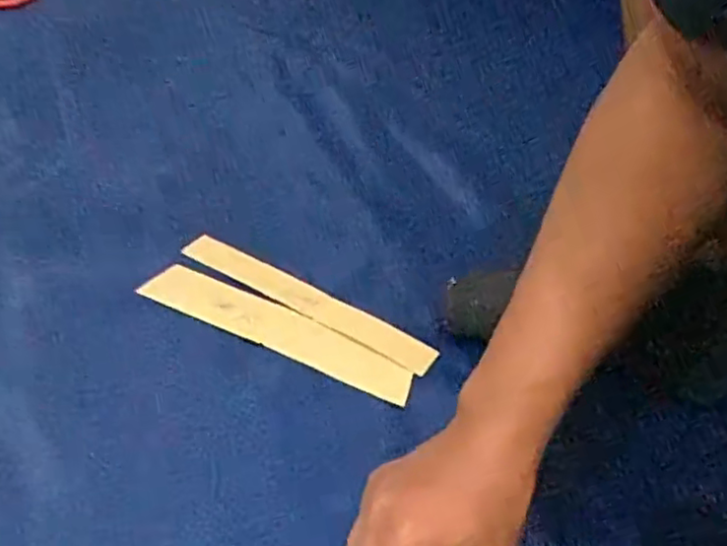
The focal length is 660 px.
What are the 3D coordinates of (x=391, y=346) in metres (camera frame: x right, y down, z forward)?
(0.023, 0.059, 0.530)

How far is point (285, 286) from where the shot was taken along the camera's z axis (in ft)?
1.867

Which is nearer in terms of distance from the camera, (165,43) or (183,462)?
(183,462)

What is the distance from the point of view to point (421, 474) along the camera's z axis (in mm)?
345

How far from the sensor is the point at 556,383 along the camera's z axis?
344 millimetres

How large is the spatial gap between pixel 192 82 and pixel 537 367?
0.876 metres

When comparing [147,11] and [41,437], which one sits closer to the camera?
[41,437]

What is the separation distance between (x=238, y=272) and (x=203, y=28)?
2.100 feet

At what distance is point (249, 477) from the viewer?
19.52 inches

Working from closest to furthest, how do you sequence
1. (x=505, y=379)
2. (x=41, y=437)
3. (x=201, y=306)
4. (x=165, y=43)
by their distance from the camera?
(x=505, y=379) → (x=41, y=437) → (x=201, y=306) → (x=165, y=43)

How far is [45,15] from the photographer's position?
1.042 meters

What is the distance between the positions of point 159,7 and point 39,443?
803 mm

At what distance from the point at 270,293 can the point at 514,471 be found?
0.948ft

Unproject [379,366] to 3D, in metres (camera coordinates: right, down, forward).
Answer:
(0.013, 0.074, 0.521)

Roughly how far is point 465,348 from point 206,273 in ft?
0.768

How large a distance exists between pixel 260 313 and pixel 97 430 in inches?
6.06

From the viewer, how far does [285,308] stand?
556mm

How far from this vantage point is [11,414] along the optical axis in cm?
49.7

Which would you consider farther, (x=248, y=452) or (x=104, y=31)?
(x=104, y=31)

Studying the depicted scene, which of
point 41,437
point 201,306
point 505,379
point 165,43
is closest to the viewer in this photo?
point 505,379

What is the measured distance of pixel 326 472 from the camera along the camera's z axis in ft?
1.621

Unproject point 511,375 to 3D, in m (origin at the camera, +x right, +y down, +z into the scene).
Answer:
(0.081, 0.056, 0.357)

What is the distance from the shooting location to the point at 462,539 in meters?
0.312
